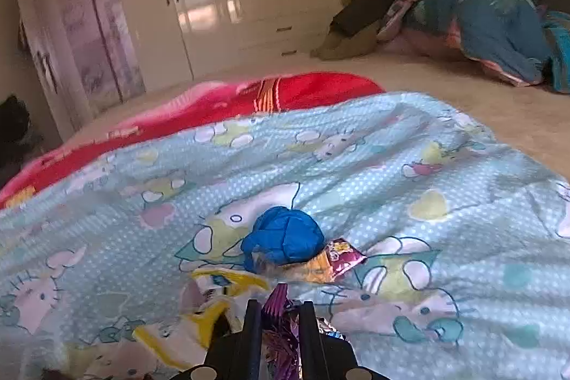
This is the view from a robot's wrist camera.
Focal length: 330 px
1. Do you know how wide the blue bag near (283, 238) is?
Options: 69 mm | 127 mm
69 mm
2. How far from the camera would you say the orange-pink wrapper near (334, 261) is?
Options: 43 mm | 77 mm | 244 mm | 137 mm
244 mm
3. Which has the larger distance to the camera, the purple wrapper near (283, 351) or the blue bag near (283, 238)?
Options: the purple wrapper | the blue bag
the blue bag
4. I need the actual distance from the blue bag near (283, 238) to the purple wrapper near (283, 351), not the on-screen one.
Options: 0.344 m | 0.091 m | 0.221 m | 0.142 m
0.142 m
